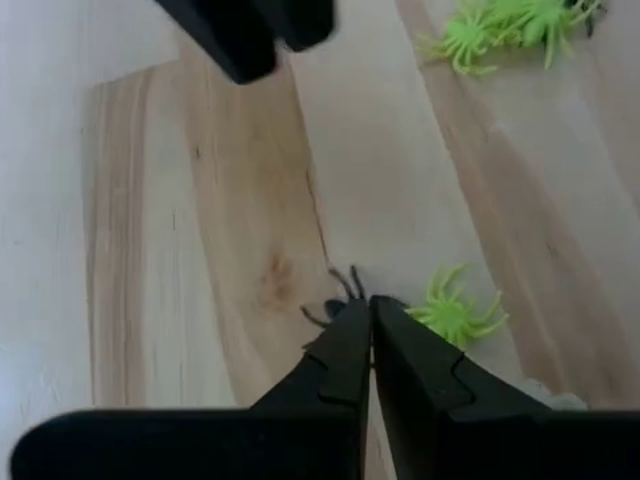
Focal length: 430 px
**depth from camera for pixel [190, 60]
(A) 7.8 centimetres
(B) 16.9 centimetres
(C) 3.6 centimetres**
(B)

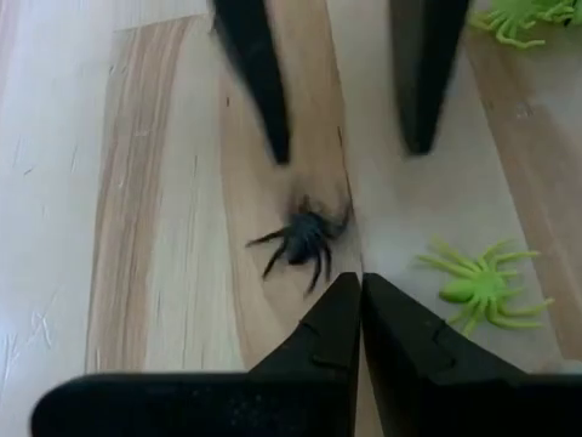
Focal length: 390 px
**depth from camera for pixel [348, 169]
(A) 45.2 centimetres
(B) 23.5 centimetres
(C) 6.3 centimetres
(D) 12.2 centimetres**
(D)

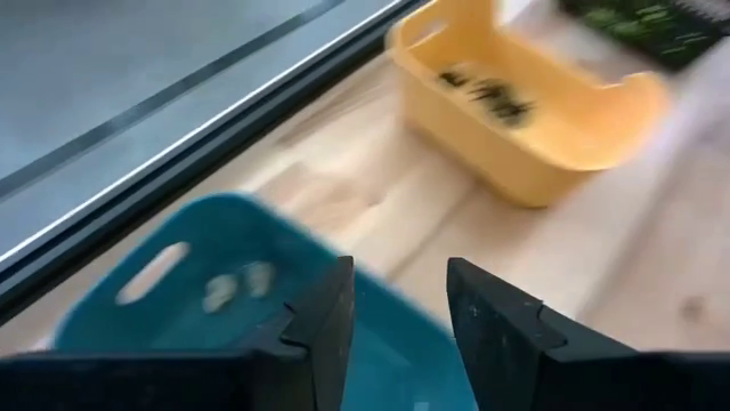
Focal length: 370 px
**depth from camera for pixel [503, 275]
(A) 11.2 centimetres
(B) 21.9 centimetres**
(B)

